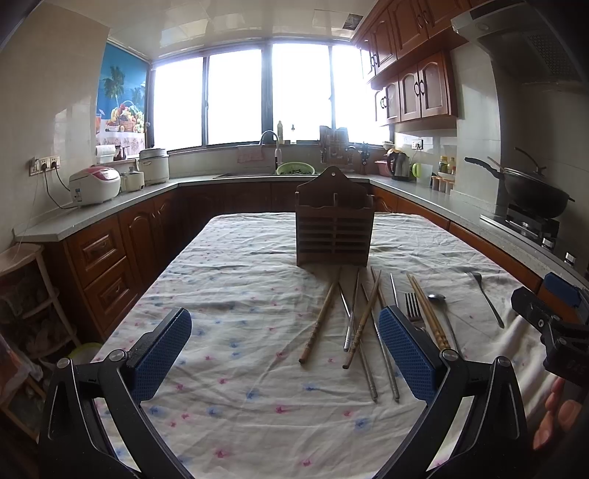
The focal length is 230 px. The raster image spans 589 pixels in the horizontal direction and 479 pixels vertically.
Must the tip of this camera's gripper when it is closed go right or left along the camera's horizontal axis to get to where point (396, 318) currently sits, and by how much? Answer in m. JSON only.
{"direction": "right", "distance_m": 0.051}

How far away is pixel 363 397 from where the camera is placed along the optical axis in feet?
0.569

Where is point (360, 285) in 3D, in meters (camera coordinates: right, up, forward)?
(0.130, -0.074, 0.366)

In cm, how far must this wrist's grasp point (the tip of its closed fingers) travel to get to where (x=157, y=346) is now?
7.7

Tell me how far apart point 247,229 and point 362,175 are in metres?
1.411

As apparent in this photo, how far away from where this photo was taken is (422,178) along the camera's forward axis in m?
1.329

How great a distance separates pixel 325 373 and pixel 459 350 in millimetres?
180

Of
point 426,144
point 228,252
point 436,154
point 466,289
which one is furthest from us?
point 426,144

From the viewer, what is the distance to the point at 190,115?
203.1 cm

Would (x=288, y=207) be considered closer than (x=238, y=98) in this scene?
Yes

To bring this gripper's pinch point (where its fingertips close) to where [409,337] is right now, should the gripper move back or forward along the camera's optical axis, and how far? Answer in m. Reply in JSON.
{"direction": "back", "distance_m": 0.056}

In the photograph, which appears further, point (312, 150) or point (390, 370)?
point (312, 150)

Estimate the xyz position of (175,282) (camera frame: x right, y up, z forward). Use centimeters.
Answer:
(-19.5, -7.4, 37.4)

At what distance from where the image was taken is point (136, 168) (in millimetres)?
1647

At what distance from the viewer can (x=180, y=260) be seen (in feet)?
1.512

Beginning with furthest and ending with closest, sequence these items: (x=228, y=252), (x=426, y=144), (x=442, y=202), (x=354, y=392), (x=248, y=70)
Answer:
(x=248, y=70), (x=426, y=144), (x=442, y=202), (x=228, y=252), (x=354, y=392)

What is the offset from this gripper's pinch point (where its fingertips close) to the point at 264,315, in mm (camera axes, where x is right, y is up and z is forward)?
(-27, -67, 173)

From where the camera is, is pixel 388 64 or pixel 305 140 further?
pixel 305 140

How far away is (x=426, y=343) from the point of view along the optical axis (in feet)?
0.225

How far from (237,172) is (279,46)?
149.8cm

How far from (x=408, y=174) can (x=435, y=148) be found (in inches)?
12.85

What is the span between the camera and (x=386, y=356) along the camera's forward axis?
219 mm

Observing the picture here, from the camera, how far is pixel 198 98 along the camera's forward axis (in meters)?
1.963

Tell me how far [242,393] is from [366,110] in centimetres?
251.0

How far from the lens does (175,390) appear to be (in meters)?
0.176

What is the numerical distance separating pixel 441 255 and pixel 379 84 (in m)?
1.898

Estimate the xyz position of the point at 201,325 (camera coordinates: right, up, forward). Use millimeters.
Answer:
(-110, -112, 277)
